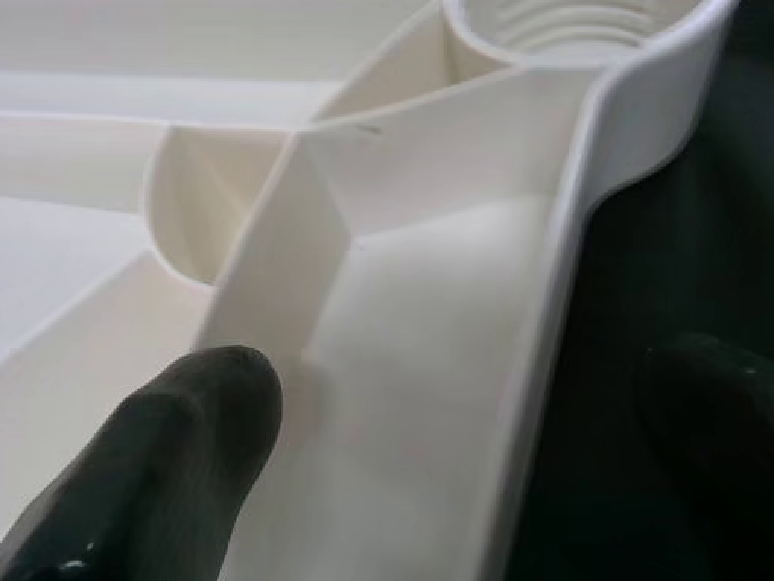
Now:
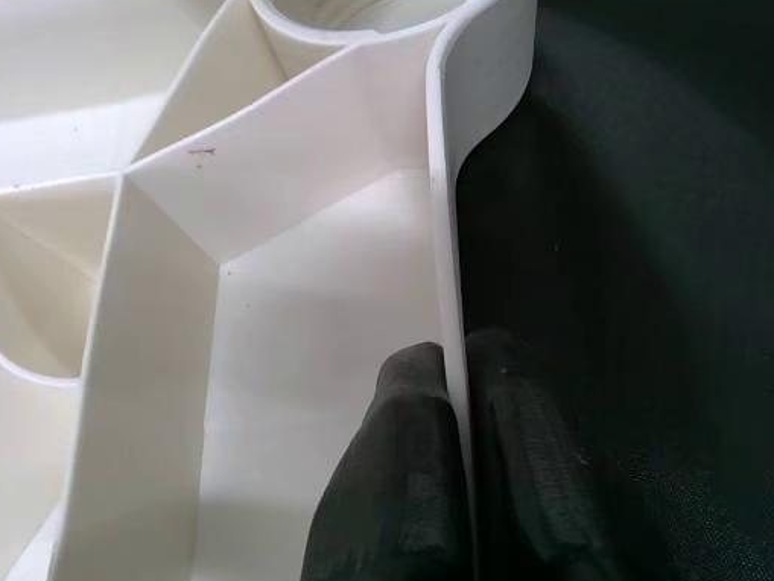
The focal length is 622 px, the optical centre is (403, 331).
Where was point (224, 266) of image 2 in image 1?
[356, 240]
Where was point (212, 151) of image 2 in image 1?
[377, 131]
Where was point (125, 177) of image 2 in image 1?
[298, 134]
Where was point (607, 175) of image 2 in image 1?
[741, 248]
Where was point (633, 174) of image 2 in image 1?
[768, 253]
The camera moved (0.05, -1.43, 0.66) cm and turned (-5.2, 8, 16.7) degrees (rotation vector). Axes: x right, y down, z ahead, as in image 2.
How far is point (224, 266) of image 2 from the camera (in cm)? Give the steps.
Match in image 1: (356, 240)
Lens distortion: small
Corrected for the turn = (356, 240) rotated by (5.2, -8, -16.7) degrees = (233, 210)
Shift in y = 210 - 266 = -56 px
Pixels from centre = 210 - 331 = -121 px
Depth = (focal length · move down - pixels from centre · move ahead) / shift = (622 · (-1.43) - (-121) · 0.66) / (-56) = (-889.46 - (-79.86)) / (-56) = -809.6 / (-56) = 14.5 cm
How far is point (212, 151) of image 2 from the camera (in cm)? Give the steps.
Match in image 1: (377, 131)
Lens distortion: small
Corrected for the turn = (377, 131) rotated by (5.2, -8, -16.7) degrees = (219, 92)
Shift in y = 92 - 151 = -59 px
Pixels from centre = 92 - 331 = -239 px
Depth = (focal length · move down - pixels from centre · move ahead) / shift = (622 · (-1.43) - (-239) · 0.66) / (-59) = (-889.46 - (-157.74)) / (-59) = -731.72 / (-59) = 12.4 cm
